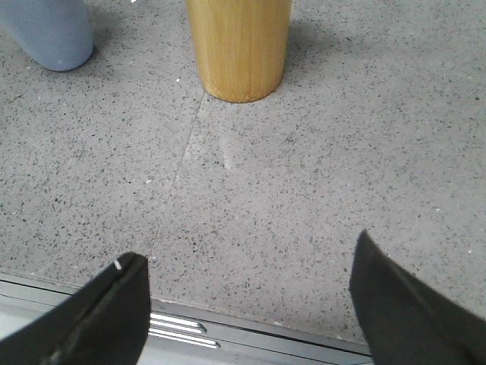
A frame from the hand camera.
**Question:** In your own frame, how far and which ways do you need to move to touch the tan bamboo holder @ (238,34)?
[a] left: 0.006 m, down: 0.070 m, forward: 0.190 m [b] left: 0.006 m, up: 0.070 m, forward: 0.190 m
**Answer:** [b] left: 0.006 m, up: 0.070 m, forward: 0.190 m

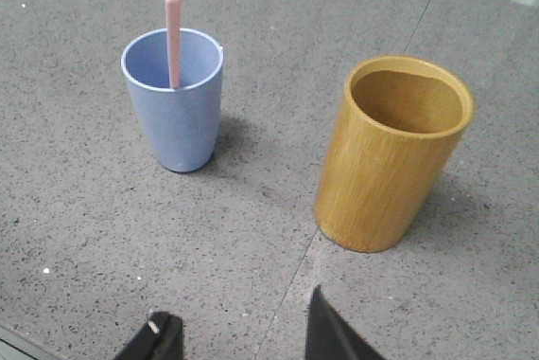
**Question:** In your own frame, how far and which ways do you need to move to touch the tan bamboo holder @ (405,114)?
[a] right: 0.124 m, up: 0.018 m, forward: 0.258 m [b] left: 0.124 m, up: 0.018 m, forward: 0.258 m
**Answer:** [a] right: 0.124 m, up: 0.018 m, forward: 0.258 m

